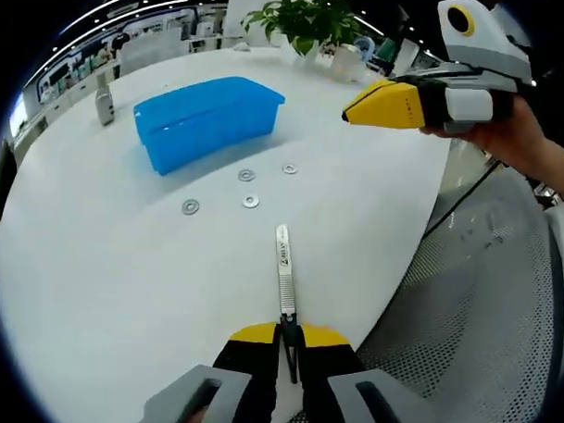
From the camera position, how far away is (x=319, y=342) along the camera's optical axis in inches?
3.02

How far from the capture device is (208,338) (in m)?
0.107

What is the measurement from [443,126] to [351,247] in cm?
12.8

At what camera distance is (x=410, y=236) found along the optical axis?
18.9 centimetres

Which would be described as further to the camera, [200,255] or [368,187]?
[368,187]

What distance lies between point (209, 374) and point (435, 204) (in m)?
0.343

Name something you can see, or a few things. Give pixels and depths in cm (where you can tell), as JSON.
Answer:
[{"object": "table", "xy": [95, 267]}, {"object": "blue container", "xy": [206, 118], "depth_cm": 16.8}, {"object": "tweezers", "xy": [284, 267], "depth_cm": 14.3}]

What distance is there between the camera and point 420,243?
192 mm

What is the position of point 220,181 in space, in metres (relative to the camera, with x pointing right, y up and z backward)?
(-0.061, 0.030, -0.188)

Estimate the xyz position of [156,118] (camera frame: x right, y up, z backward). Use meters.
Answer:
(-0.175, 0.134, -0.210)

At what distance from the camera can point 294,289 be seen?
5.45 inches

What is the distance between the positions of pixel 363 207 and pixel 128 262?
0.237 meters

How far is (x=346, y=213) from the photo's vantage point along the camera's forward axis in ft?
0.627

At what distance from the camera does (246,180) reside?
19.5 centimetres

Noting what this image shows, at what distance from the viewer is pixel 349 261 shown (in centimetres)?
15.9

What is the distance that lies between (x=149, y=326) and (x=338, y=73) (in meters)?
0.729

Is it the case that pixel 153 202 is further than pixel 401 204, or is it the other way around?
pixel 401 204
